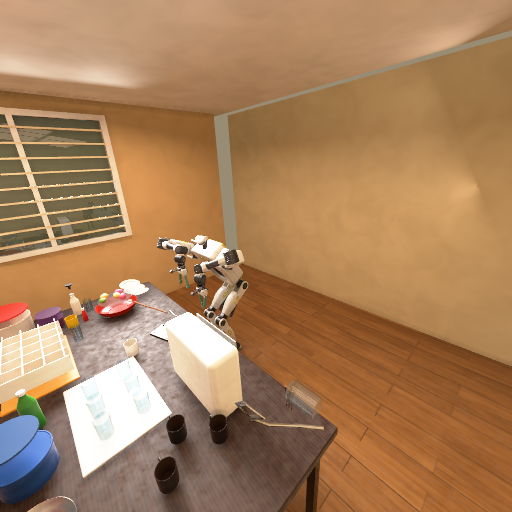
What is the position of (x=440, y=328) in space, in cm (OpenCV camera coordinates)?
(213.6, 83.9, 281.9)

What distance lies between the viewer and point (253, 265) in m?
5.036

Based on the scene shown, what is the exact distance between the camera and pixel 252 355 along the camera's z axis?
9.021 ft

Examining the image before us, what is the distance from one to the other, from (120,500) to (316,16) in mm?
2634

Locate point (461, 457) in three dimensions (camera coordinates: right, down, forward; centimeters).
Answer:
(146.4, 143.5, 173.4)

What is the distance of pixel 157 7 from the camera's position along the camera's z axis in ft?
4.234

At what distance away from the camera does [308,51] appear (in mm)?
1900

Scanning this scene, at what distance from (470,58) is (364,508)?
11.440ft

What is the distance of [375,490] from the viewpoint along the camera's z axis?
62.40 inches

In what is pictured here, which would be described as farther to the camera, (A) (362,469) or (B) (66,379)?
(A) (362,469)

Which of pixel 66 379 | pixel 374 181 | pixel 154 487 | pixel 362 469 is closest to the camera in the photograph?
pixel 154 487

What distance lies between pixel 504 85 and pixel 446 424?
9.118 feet

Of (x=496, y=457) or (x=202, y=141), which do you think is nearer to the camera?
(x=496, y=457)

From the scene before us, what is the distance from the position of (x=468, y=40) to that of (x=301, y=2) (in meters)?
1.498

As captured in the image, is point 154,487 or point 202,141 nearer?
point 154,487

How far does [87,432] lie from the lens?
126.3 centimetres

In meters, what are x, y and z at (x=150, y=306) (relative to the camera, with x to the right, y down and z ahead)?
(-0.976, 0.467, 2.252)

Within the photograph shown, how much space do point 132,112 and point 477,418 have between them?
488.9cm

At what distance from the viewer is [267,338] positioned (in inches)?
118.26

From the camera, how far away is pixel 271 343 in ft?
9.572

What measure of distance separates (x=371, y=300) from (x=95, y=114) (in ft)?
14.002

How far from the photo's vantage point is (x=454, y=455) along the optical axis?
5.734 ft

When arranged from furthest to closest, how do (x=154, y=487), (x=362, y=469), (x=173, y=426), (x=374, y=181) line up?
(x=374, y=181)
(x=362, y=469)
(x=173, y=426)
(x=154, y=487)
